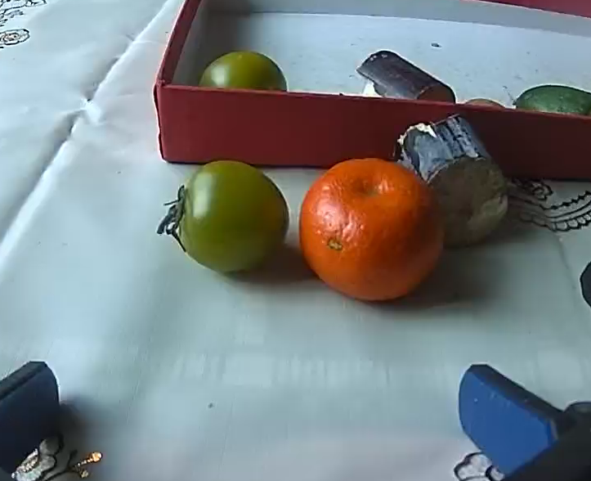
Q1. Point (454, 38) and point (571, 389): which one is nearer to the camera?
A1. point (571, 389)

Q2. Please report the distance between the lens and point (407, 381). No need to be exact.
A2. 0.16 metres

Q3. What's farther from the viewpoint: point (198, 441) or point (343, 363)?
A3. point (343, 363)

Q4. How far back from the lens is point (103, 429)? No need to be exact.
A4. 0.14 metres

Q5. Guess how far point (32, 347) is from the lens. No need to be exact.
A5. 0.16 metres

